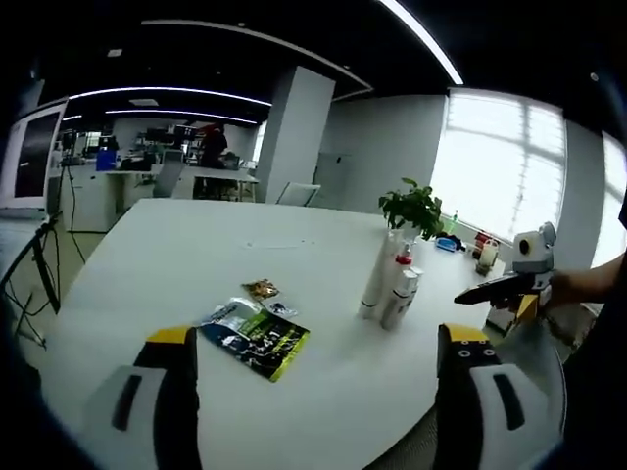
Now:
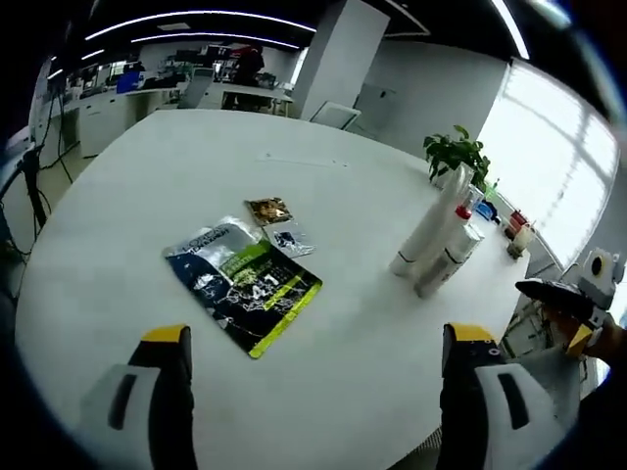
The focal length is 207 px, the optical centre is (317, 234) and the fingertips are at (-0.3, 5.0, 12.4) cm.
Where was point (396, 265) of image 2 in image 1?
[362, 311]
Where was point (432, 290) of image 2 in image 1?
[394, 322]
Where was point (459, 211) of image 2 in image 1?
[400, 260]
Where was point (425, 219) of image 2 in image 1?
[374, 273]
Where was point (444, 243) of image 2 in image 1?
[392, 286]
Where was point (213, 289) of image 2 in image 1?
[236, 344]
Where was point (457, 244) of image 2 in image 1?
[402, 284]
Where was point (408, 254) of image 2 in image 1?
[368, 301]
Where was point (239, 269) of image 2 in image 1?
[251, 330]
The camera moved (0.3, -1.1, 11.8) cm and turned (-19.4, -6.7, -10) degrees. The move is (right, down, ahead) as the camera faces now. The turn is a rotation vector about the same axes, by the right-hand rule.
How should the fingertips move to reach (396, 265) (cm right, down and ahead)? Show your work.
In image 1: (362, 311)
Lens distortion: too large to triangulate
Depth ~ 29.0 cm
Right of the camera ~ 11.6 cm
Down from the camera ~ 4.6 cm
From the fingertips = (right, down, depth) - fingertips = (11.6, 4.6, 29.0) - (-0.3, 5.0, 12.4) = (11.9, -0.4, 16.6) cm
Is that point where the fingertips would close? no
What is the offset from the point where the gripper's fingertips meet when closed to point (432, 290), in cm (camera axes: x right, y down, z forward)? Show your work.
In image 1: (394, 322)
Lens distortion: too large to triangulate
Depth ~ 26.0 cm
Right of the camera ~ 16.6 cm
Down from the camera ~ 8.1 cm
From the fingertips = (right, down, depth) - fingertips = (16.6, 8.1, 26.0) - (-0.3, 5.0, 12.4) = (16.9, 3.1, 13.6) cm
Is that point where the fingertips would close? no
